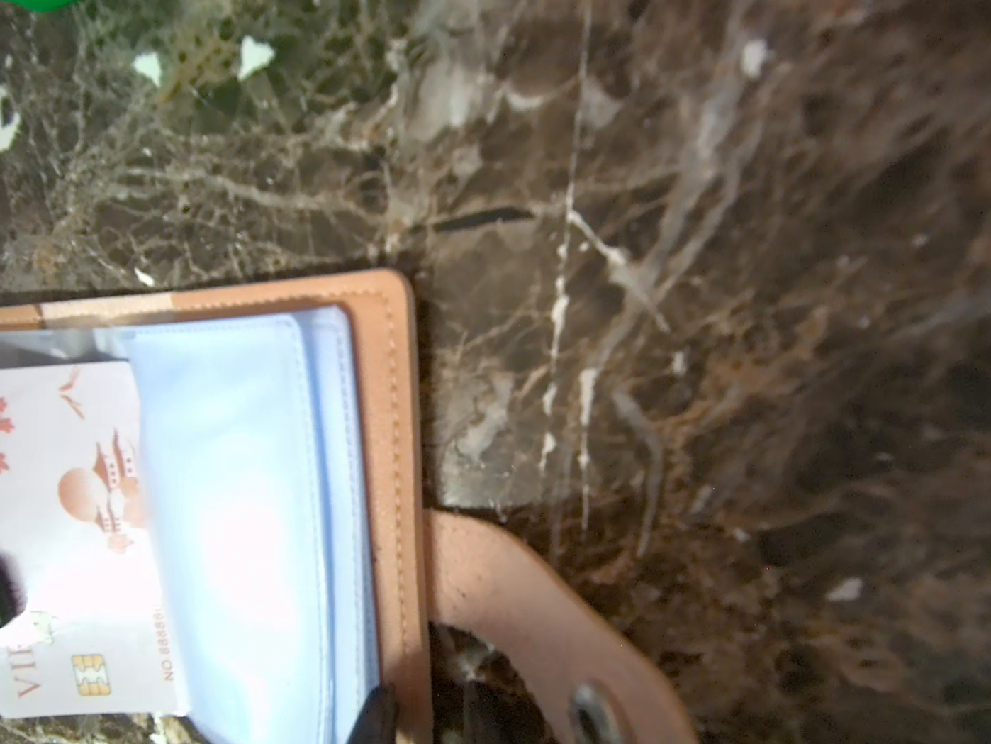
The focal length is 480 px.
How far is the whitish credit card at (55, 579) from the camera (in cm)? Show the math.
Real span ≈ 8.8 cm
Edge pixels: (21, 368), (77, 714)
Apparent span = √((77 - 21)² + (714 - 368)²) = 351 px
Depth = focal length × real span / apparent span = 480 × 8.8 / 351 = 12.0 cm
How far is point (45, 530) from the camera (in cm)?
11.6
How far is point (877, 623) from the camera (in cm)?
6.7
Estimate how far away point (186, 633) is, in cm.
11.1
